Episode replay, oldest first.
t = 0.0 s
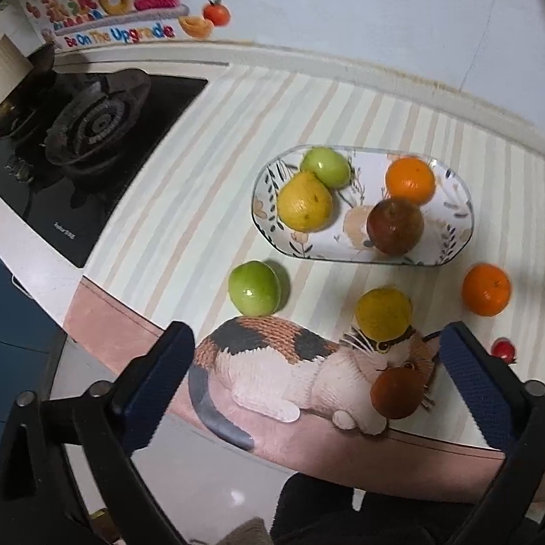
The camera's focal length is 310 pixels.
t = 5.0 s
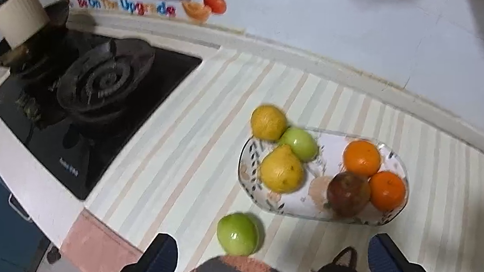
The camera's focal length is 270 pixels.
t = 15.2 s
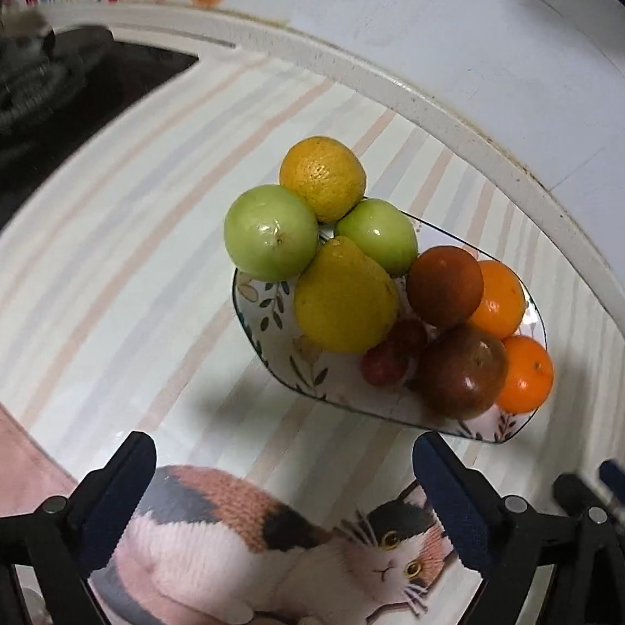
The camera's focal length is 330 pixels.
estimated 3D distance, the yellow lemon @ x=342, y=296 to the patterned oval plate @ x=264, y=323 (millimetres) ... 59
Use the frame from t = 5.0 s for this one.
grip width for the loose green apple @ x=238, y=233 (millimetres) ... 53
